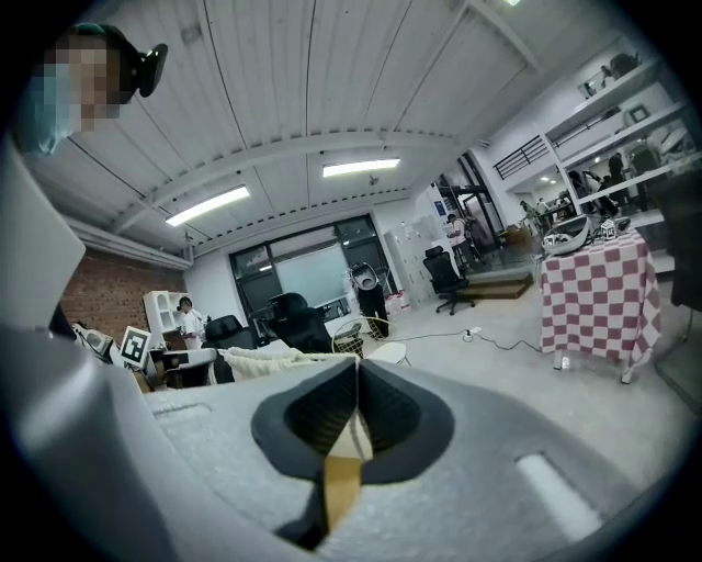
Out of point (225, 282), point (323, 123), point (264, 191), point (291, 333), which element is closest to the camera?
point (291, 333)

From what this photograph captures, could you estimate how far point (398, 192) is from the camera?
4.13m

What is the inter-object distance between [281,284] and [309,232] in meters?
1.44

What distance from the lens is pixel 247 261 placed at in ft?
11.51

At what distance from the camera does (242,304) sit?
331.4cm

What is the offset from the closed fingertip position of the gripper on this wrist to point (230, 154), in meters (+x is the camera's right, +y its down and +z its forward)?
(-1.499, -1.526, 1.351)

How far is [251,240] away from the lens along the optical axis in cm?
336.1

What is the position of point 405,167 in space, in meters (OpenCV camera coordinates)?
(1.067, -2.314, 3.098)

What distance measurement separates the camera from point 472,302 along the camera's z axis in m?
2.38

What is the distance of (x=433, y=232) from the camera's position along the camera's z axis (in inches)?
153.94

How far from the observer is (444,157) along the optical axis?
2.76 m

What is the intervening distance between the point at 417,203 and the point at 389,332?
3586 mm

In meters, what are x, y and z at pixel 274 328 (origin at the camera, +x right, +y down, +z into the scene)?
(-0.625, 0.412, 1.182)

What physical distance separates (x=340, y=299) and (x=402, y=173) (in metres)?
3.23

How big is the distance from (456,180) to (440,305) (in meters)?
4.59

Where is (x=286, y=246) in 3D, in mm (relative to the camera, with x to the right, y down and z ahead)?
(-1633, -701, 3759)

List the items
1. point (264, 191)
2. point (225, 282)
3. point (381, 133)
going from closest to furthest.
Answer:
point (381, 133) → point (264, 191) → point (225, 282)

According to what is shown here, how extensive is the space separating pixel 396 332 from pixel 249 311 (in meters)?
3.21

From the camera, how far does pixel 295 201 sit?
3.10 metres

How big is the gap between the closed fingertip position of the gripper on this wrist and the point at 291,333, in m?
1.21

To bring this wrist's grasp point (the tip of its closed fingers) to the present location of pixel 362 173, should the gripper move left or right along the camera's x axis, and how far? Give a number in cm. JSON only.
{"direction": "right", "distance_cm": 15.0}

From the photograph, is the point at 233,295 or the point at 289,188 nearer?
the point at 289,188

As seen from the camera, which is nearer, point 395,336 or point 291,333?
point 291,333

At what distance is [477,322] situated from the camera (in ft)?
6.06

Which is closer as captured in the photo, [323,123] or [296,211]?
[323,123]

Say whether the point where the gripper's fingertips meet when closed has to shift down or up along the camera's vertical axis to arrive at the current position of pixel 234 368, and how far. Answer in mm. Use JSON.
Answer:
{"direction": "down", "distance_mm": 127}

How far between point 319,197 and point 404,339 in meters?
3.16
